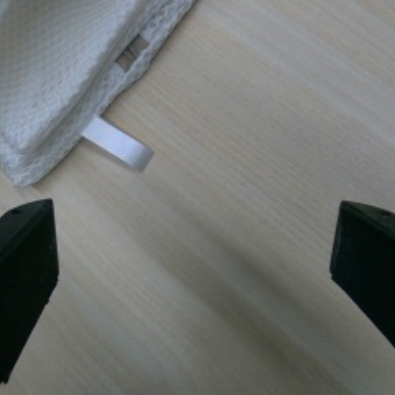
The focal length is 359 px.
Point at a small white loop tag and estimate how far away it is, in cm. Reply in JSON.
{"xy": [117, 147], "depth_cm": 15.7}
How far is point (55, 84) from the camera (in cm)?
16.4
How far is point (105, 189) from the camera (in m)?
0.158
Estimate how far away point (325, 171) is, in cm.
13.9
